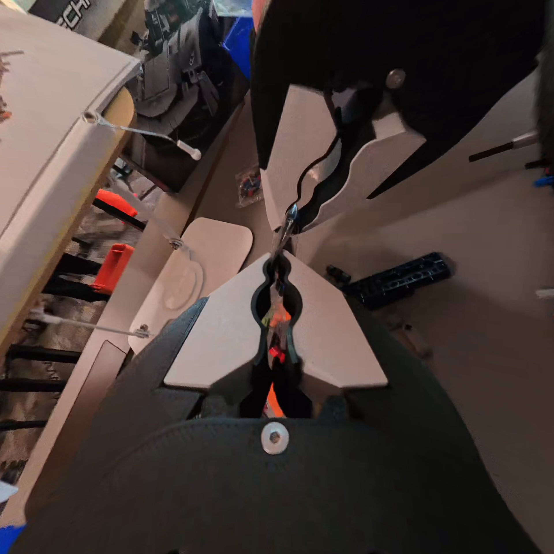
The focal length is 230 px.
The white stand at (x=60, y=135) sits 7.8 inches from the camera.
Between point (x=81, y=350) and point (x=389, y=71), the greater distance from the camera belongs to point (x=81, y=350).
Point (x=58, y=365) appears at a camera distance of 86.2 inches.
Relative to the camera, point (x=227, y=91) sits at a depth of 18.2 inches.
Measured from the camera, point (x=192, y=296) is 12.1 inches away.
From where the picture was taken, point (x=70, y=473) is about 1.9 inches away.
The straight-line distance between the white stand at (x=60, y=135) and point (x=389, y=71) is 10.2 inches.
